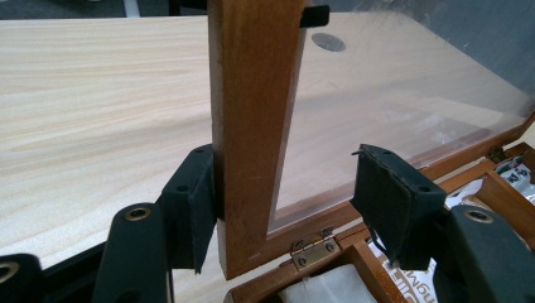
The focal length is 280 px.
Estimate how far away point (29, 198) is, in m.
0.16
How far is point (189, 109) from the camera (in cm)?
24.2
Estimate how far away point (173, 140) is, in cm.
21.5
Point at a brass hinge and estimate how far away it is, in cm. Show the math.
Location: (318, 246)
Edges: (309, 237), (319, 260)
Size in pixels = sqrt((319 - 309)^2 + (260 - 237)^2) = 25 px
Physical size: about 1.1 cm
Depth = focal length * physical size / size in pixels = 280 * 1.1 / 25 = 12.3 cm
